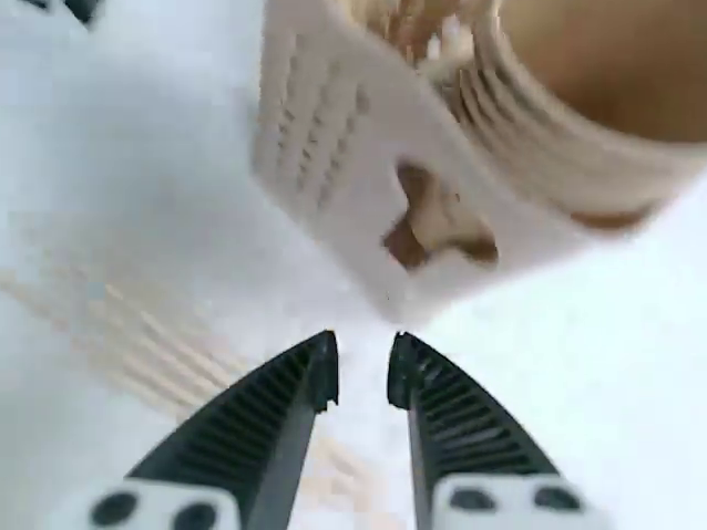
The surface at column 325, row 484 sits 24.3 centimeters from the camera.
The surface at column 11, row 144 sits 23.4 centimeters from the camera.
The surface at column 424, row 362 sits 11.9 centimeters from the camera.
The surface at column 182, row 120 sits 25.0 centimeters from the camera.
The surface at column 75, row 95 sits 24.1 centimeters from the camera.
